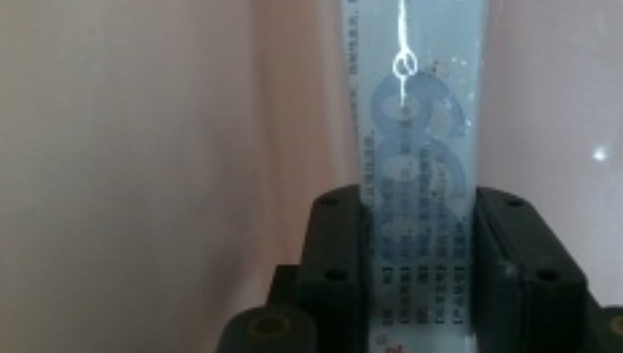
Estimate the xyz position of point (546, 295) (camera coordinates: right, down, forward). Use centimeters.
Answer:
(3.0, 1.5, 7.2)

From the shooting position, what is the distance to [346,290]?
2.98 inches

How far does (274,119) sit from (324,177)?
0.022 m

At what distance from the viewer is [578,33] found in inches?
5.42

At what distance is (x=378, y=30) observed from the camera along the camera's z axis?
0.089 metres

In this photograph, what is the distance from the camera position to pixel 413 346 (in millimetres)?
97

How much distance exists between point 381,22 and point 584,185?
0.086 meters

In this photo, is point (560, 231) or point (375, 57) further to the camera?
point (560, 231)

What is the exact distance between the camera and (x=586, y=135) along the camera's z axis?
14.1cm

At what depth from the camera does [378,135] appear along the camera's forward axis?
0.091m

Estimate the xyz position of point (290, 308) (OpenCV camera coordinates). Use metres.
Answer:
(-0.003, 0.017, 0.076)

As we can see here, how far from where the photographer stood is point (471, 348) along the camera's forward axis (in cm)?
9.8

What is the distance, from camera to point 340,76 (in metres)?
0.161

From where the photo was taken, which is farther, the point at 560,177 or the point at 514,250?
the point at 560,177

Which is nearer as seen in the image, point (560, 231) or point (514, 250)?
point (514, 250)

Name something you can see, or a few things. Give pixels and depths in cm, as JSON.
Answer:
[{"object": "white ointment tube", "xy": [421, 81], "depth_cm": 8.9}]

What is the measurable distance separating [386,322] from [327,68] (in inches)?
3.34

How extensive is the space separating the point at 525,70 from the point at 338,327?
0.096 meters
